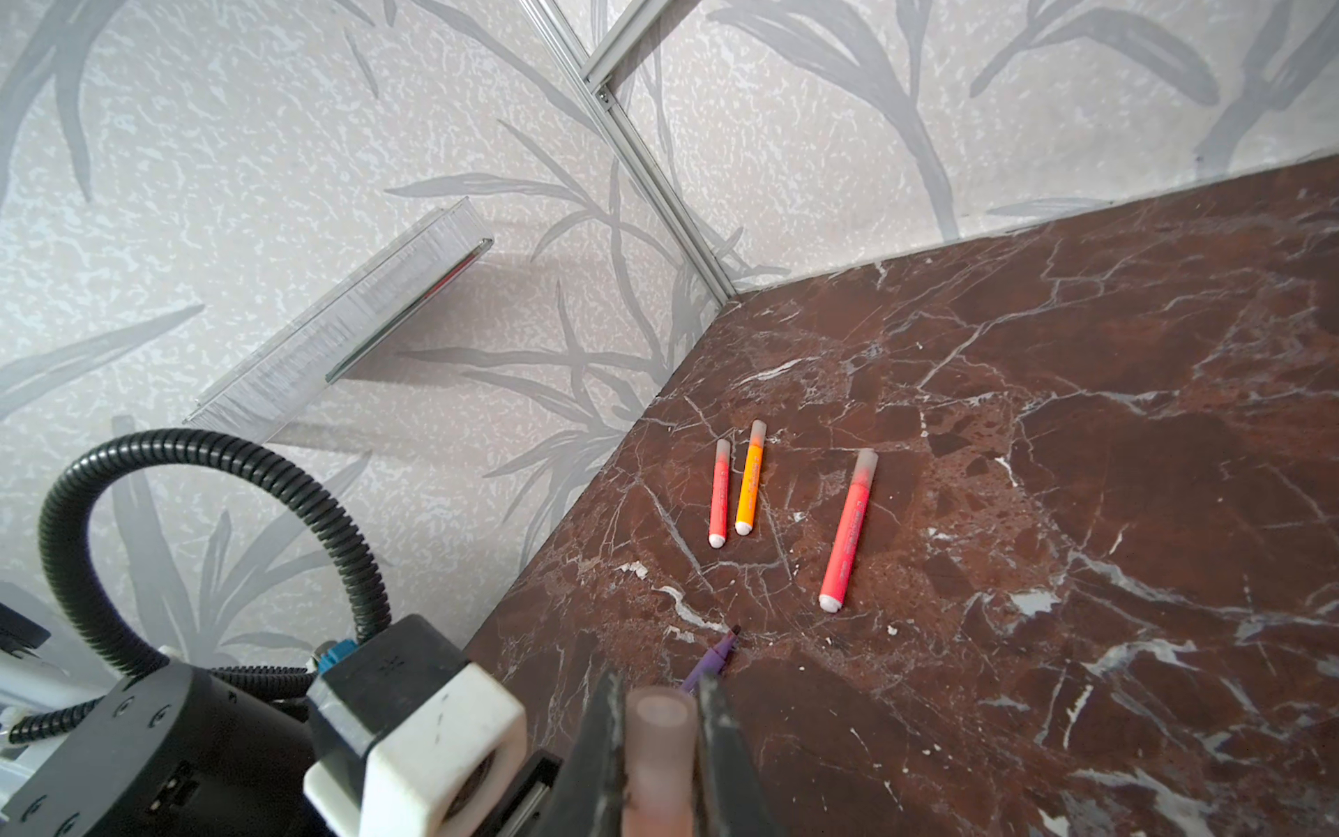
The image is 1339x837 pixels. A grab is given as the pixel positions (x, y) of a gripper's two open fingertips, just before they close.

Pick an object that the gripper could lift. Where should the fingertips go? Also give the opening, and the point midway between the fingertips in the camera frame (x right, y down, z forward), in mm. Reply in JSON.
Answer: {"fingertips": [[833, 527], [877, 528]], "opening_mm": 35, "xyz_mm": [158, 77, 367]}

